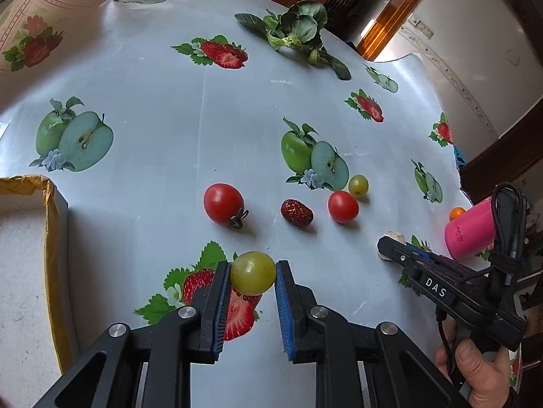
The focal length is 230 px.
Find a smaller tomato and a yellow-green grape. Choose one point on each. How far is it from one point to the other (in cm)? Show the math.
Smaller tomato: at (344, 207), depth ≈ 20.8 cm
Yellow-green grape: at (254, 269), depth ≈ 10.9 cm
Difference across the image ≈ 9.1 cm
Depth difference = 20.8 - 10.9 = 9.9 cm
Straight-line distance = √(difference across the image² + depth difference²) = √(9.1² + 9.9²) = 13.4 cm
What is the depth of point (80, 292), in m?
0.12
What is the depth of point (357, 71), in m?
0.37
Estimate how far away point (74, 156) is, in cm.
15.6
